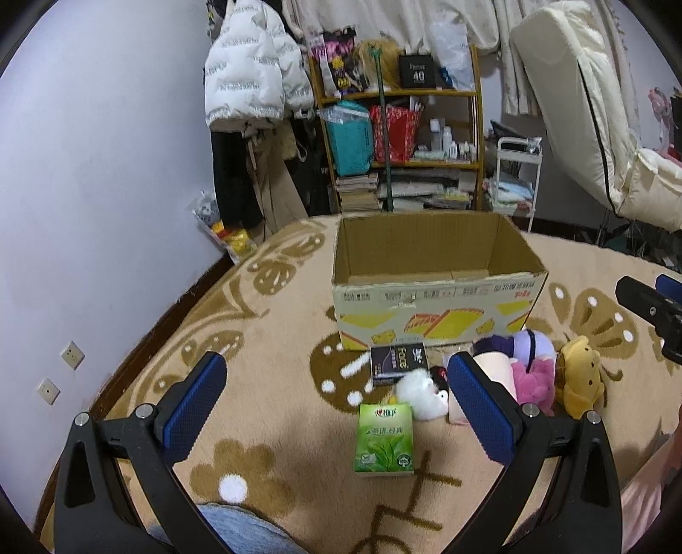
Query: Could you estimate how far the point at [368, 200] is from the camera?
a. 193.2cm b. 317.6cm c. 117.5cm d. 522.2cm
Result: c
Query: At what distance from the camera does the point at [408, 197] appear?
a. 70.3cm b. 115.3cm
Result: b
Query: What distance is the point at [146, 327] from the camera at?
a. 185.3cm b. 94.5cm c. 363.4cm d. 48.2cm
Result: b
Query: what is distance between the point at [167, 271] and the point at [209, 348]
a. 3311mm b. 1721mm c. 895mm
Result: c
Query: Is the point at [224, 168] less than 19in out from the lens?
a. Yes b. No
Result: b
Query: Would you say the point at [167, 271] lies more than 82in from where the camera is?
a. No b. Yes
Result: a
